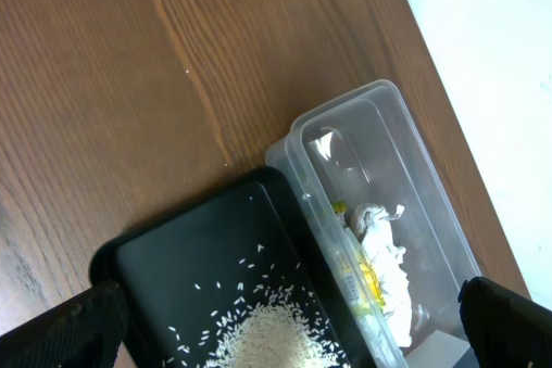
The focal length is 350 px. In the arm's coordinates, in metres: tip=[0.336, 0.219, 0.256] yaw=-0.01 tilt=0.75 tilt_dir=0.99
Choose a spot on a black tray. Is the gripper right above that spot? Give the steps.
Black tray: pixel (185, 252)
Spot straight below the gripper: (160, 247)
Error right in the picture: about 0.023 m
Error up in the picture: about -0.005 m
Picture right, in the arm's axes = (cos(yaw), sin(yaw)) = (cos(-0.01), sin(-0.01)) = (1.000, -0.010)
Picture up, in the arm's axes = (-sin(yaw), cos(yaw)) = (0.010, 1.000)
Move = error right * picture right + error up * picture up = 0.023 * (1.000, -0.010) + (-0.005) * (0.010, 1.000) = (0.023, -0.005) m
Target = tip + move = (0.336, 0.219) + (0.023, -0.005) = (0.359, 0.214) m
Length of the move = sqrt(0.023^2 + (-0.005)^2) = 0.024 m
Lined up (within 0.02 m)? 0.024 >= 0.02, so no
